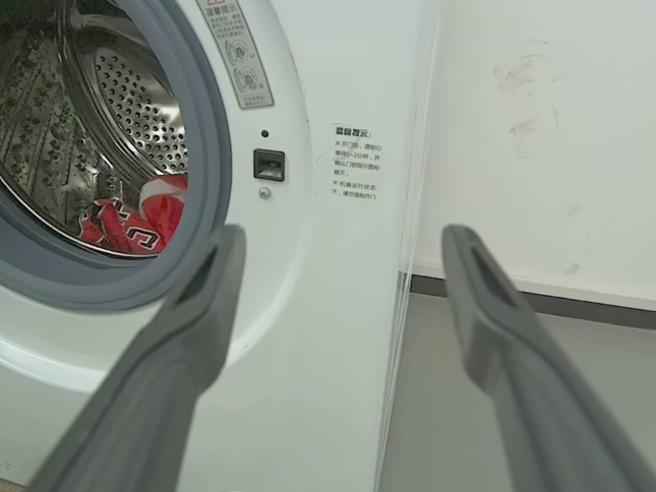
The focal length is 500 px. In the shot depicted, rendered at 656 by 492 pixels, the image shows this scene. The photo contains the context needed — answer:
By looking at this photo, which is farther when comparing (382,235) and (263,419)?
(263,419)

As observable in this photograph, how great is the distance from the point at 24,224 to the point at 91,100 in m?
0.37

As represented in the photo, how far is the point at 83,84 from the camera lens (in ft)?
2.63

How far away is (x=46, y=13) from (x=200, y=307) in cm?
79.9

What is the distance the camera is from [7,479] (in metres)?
0.62

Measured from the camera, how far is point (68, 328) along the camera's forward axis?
486mm

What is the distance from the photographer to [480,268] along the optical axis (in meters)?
0.10

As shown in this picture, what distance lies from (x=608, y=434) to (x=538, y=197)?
89.6cm

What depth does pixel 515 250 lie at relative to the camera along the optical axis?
945 millimetres

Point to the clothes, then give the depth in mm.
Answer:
(141, 222), 573 mm

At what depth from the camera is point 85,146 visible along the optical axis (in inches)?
30.39

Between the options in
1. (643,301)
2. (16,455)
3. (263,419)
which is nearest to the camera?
(263,419)

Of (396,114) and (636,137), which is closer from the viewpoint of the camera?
(396,114)

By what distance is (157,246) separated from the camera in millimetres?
562

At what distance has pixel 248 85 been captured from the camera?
32.5 centimetres

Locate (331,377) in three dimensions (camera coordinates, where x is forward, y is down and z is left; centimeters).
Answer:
(40.6, 10.4, -0.2)

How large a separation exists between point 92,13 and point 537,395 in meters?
0.84

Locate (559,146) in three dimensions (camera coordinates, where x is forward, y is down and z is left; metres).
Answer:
(0.840, -0.170, -0.396)
